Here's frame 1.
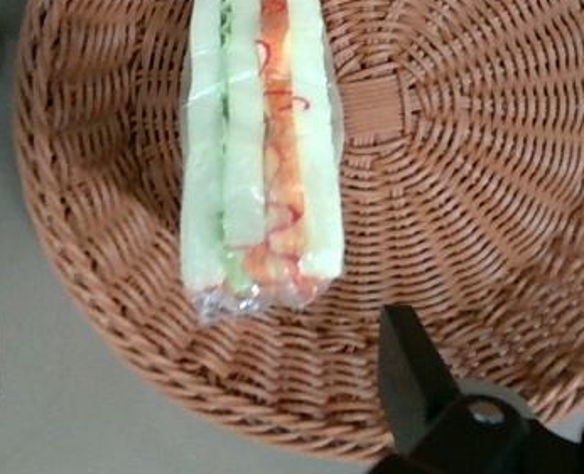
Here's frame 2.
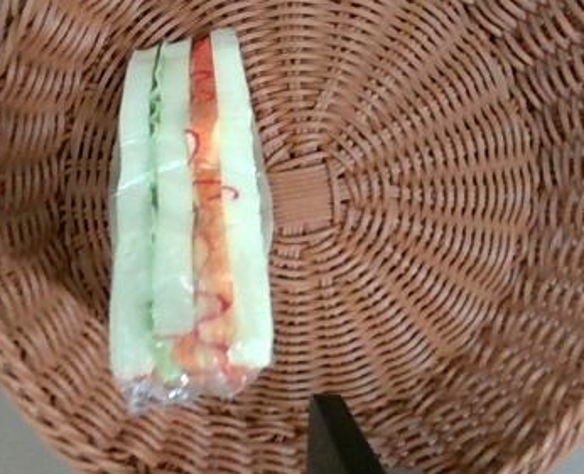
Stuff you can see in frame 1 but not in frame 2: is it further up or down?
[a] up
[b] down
b
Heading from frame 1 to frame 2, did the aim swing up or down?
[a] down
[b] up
b
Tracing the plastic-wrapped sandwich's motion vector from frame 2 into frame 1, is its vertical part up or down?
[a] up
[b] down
a
